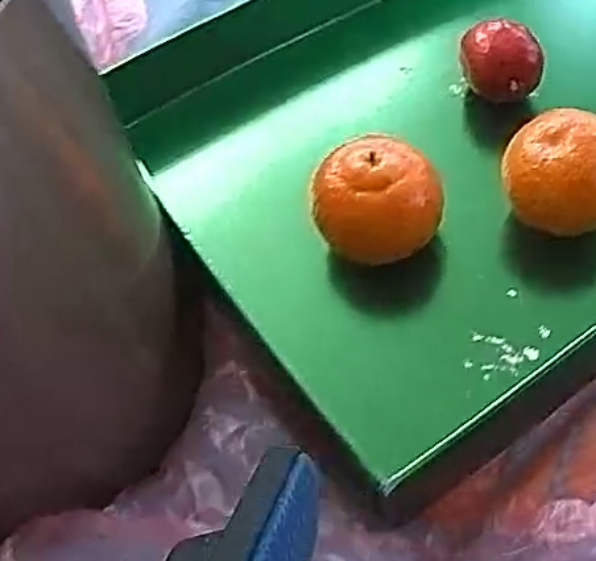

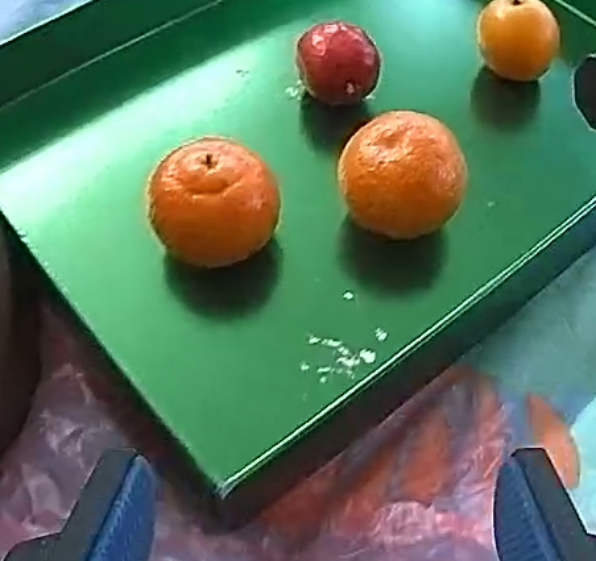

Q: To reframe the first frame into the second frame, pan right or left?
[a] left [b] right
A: b
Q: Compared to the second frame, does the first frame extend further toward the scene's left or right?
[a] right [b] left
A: b
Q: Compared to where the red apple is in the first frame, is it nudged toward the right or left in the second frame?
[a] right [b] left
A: b
